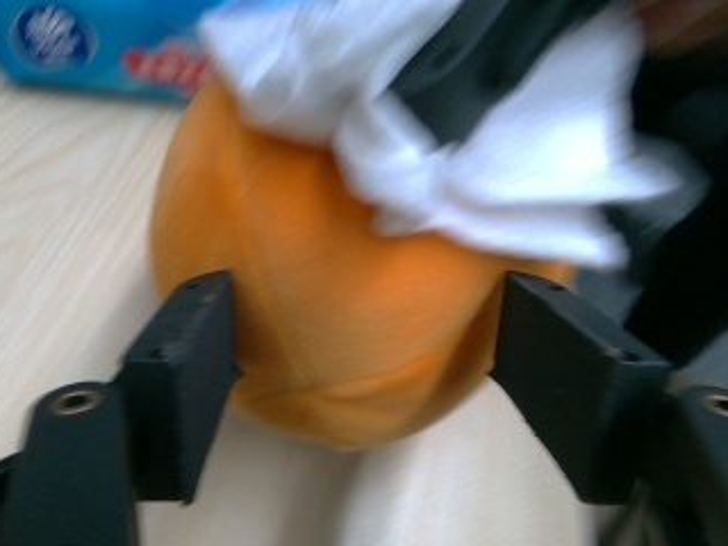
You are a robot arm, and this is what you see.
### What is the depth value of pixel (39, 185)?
205 millimeters

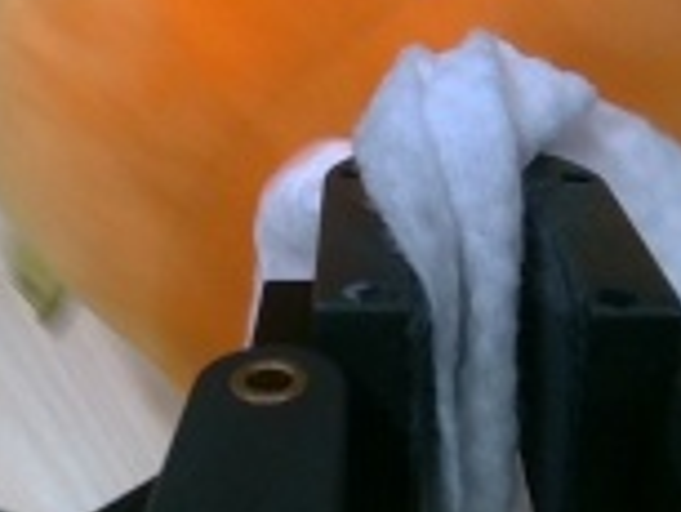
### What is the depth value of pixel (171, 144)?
112 millimeters

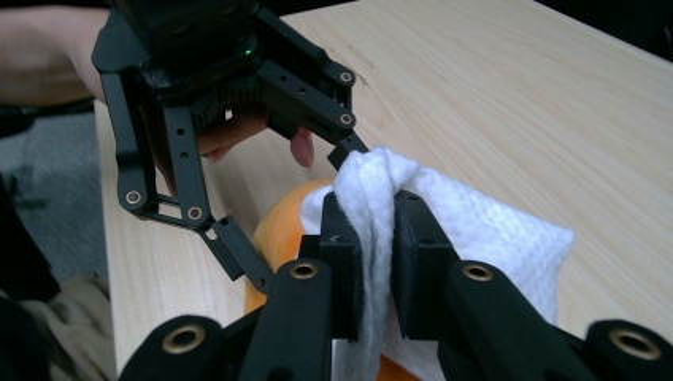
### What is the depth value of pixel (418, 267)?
70 millimeters

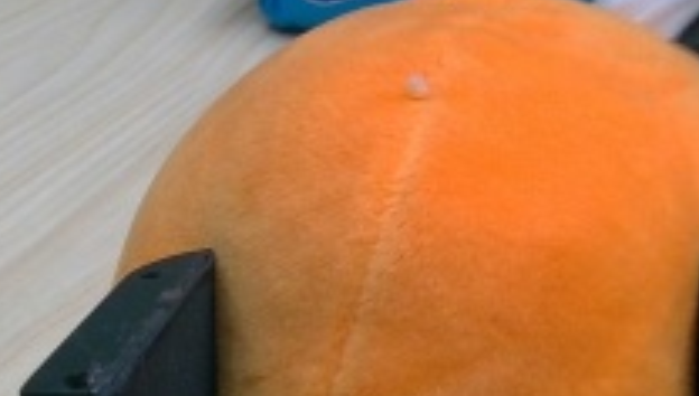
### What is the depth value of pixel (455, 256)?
75 millimeters

